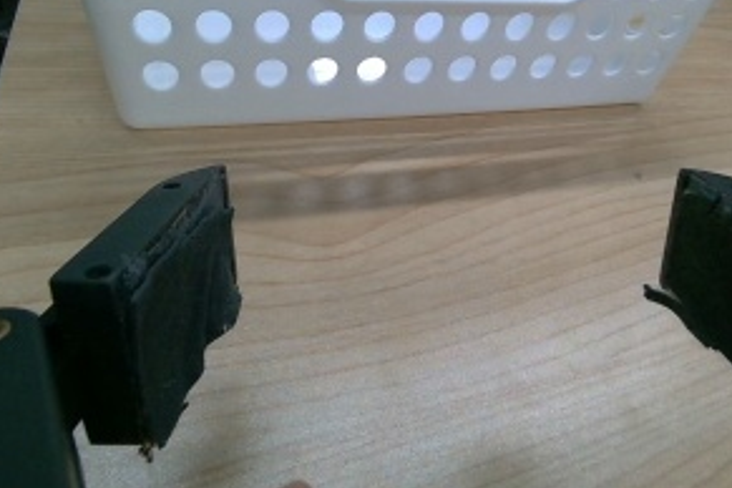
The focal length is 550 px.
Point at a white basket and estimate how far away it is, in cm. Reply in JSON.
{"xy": [275, 18], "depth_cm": 14.5}
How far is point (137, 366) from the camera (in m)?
0.064
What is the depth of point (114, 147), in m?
0.160
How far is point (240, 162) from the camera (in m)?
0.164
